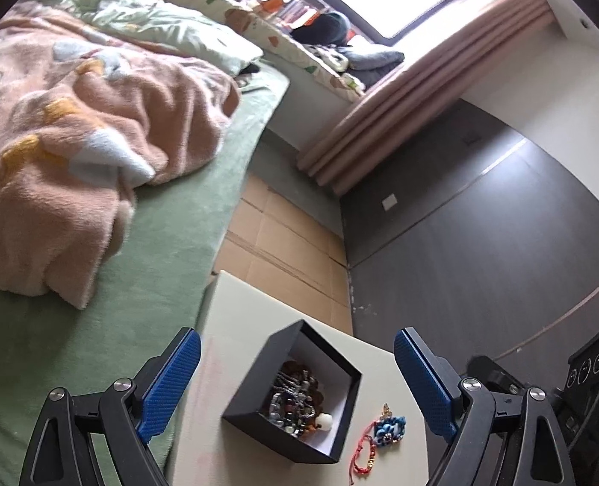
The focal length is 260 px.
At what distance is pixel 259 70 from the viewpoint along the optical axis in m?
0.727

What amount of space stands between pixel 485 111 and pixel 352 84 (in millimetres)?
810

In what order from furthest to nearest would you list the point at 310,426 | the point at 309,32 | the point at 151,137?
the point at 309,32, the point at 151,137, the point at 310,426

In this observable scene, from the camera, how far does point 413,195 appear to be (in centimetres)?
127.0

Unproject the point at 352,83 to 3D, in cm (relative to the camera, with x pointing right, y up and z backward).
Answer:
(32.6, 98.5, -137.8)

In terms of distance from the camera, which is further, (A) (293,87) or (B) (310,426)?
(A) (293,87)

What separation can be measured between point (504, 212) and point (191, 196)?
103.6cm

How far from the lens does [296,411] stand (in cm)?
21.5

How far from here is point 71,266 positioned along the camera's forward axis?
0.444 ft

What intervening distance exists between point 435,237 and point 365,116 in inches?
31.65

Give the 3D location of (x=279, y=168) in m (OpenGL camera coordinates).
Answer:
(-0.120, 0.452, -1.546)

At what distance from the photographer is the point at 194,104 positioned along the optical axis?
0.319m

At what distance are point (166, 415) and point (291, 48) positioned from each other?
5.428ft

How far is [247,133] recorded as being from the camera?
0.549 m

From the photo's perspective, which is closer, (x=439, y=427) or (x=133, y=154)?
(x=439, y=427)

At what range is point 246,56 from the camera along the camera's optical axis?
1.996ft

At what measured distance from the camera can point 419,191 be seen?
124.9 centimetres

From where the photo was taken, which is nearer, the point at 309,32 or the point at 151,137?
the point at 151,137

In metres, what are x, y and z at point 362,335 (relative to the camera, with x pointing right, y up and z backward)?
(0.274, -0.395, -1.063)

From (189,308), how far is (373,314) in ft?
3.209

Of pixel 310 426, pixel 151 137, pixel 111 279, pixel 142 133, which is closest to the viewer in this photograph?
pixel 111 279

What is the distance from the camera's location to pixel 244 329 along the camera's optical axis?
0.878 feet

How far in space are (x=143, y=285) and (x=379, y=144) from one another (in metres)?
1.590
